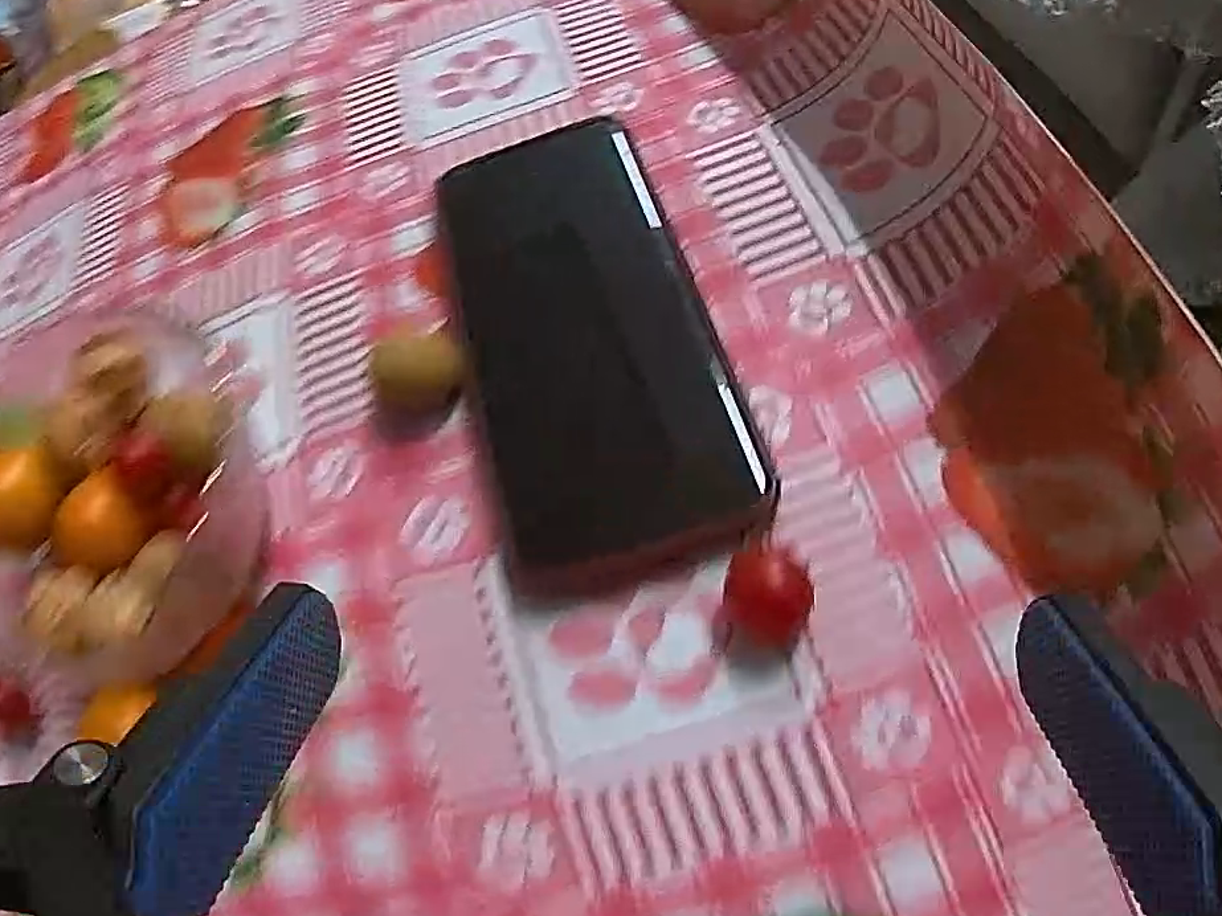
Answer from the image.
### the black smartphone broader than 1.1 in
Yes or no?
Yes.

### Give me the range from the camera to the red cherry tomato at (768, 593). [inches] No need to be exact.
7 in.

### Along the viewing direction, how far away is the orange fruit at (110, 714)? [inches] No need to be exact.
6 in.

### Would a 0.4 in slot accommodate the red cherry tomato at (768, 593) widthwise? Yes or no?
No.

